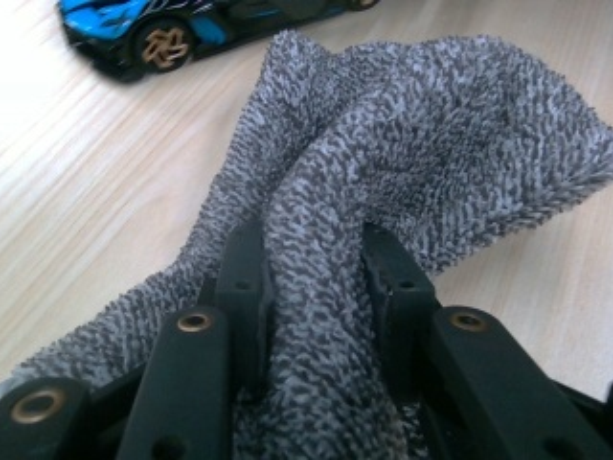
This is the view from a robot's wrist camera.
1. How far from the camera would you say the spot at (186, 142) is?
Maybe 147 mm.
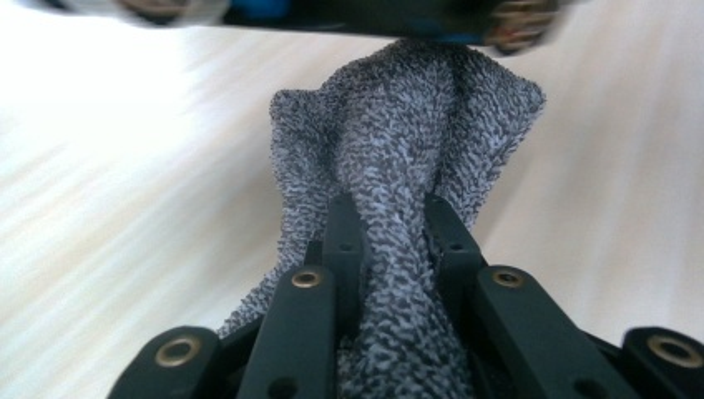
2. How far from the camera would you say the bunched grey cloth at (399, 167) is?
Maybe 95 mm.
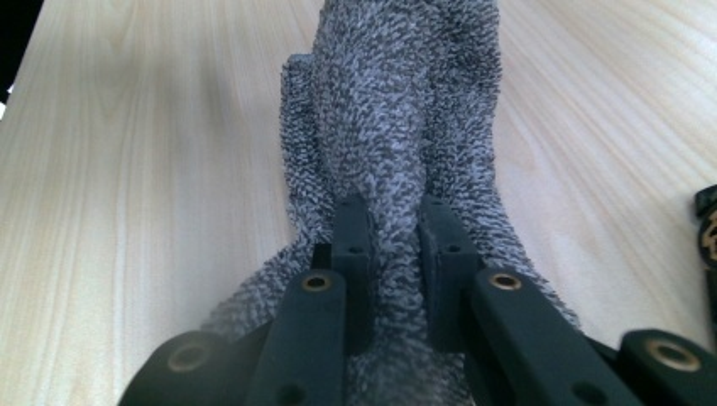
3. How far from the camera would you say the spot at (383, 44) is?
Maybe 92 mm.
